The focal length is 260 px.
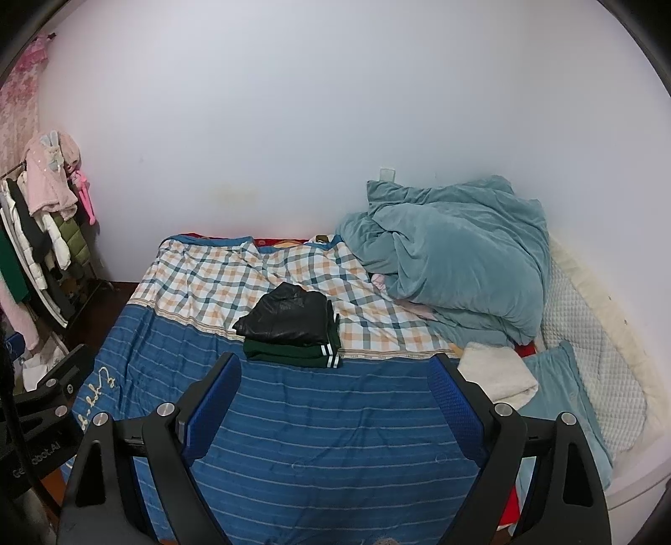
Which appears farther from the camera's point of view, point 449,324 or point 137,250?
point 137,250

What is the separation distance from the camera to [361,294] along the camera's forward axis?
34.61 inches

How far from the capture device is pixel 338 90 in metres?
0.79

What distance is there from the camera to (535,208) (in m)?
0.73

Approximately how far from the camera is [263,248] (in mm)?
1114

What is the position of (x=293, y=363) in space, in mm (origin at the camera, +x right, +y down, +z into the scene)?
(-115, 224, 676)

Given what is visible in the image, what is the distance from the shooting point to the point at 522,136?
0.83 meters

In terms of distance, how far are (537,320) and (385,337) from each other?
52.1cm

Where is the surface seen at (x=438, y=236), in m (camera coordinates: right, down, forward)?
(0.305, -0.134, 0.713)

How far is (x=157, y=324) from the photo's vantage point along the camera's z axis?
711 millimetres

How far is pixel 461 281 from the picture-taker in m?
0.67

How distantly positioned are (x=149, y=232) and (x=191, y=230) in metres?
0.28

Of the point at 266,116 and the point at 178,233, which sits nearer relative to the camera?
the point at 266,116

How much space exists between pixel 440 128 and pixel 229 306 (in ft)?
3.56

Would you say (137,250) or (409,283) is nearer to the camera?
(409,283)

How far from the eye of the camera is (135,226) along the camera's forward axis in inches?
42.30

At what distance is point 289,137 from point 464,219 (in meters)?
0.73
